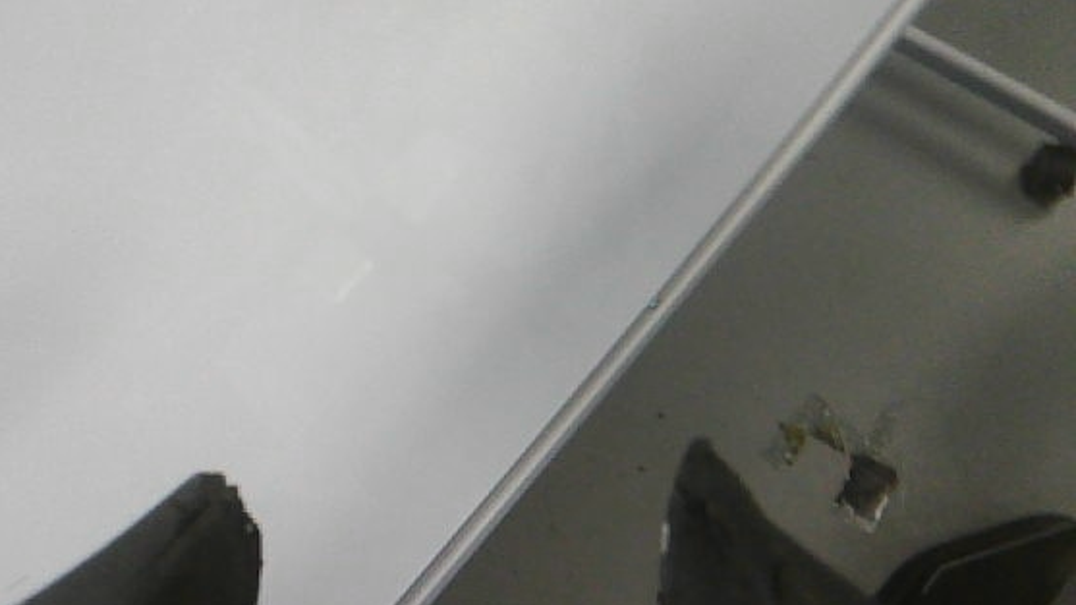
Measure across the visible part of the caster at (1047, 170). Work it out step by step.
Real size ≈ 8.1 cm
Opposite edges: (1047, 144), (1047, 207)
Size in the image = 207 - 144 = 63 px
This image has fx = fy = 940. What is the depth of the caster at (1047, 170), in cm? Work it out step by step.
Depth = focal length * real size / size in the image = 940 * 8.1 / 63 = 120.9 cm
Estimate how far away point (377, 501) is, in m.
0.420
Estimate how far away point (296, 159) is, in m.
0.342
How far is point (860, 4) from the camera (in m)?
0.482
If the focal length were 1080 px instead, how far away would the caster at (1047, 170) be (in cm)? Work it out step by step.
Depth = focal length * real size / size in the image = 1080 * 8.1 / 63 = 138.9 cm
